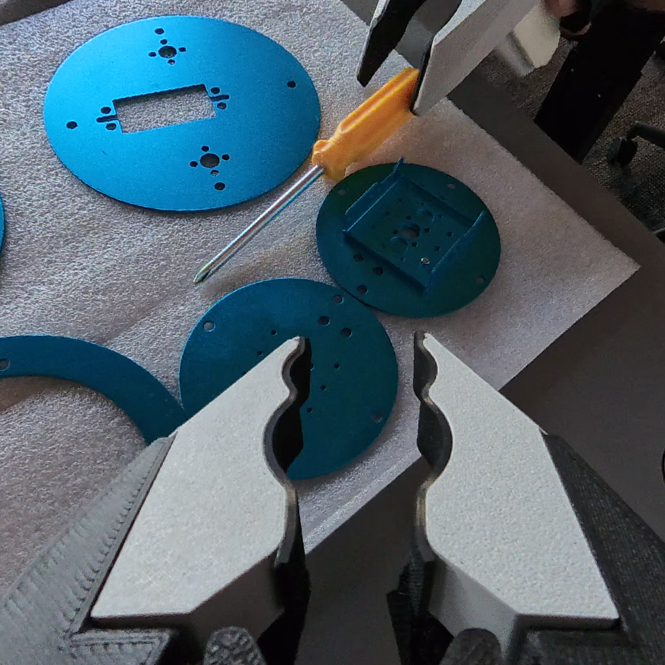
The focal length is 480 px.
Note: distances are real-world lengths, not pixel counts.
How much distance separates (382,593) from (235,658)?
10.9 centimetres

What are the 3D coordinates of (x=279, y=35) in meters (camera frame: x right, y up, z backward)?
(-0.025, 0.150, -0.266)

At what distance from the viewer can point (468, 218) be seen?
21.3 cm

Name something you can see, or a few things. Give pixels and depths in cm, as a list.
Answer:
- small perforated blue disc [338,369]: 18.1 cm

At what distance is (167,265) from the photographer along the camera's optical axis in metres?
0.199

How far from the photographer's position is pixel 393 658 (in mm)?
140

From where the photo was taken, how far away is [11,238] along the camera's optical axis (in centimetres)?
20.1

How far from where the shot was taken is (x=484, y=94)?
26.1cm

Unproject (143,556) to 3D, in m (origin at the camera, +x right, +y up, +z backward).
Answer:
(-0.028, -0.034, -0.070)

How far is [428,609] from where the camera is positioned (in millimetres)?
71

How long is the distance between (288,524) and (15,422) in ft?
0.449

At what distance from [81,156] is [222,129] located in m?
0.060

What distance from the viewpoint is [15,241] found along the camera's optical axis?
201 mm

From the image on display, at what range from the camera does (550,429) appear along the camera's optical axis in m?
0.178
